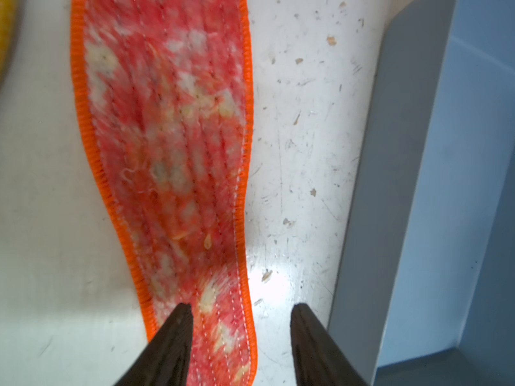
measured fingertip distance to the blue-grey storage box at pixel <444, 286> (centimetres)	20
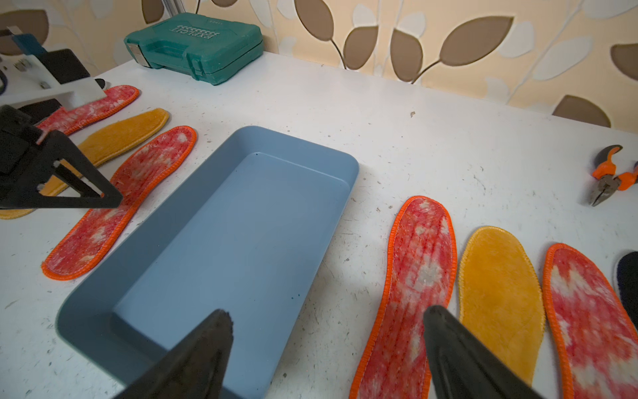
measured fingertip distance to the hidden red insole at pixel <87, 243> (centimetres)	32
